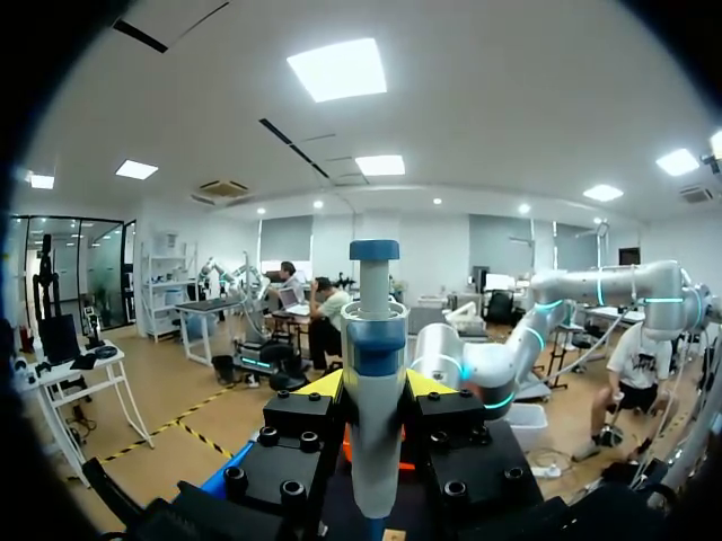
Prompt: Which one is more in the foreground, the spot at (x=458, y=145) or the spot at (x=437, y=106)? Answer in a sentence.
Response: I'd say the spot at (x=437, y=106).

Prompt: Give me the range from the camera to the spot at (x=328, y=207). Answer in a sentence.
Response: It's about 4.98 meters away.

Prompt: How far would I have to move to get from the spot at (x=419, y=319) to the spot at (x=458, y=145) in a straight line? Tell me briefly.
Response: 1.97 meters

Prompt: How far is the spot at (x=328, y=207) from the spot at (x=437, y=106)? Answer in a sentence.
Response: My estimate is 3.71 meters.

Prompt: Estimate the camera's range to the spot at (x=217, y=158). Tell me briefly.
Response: About 2.21 meters.

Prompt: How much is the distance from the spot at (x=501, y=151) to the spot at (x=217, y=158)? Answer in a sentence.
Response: I get 3.42 meters.

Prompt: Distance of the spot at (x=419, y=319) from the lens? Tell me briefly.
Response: Estimated at 2.31 meters.

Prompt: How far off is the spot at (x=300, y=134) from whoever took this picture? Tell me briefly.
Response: About 2.07 meters from the camera.

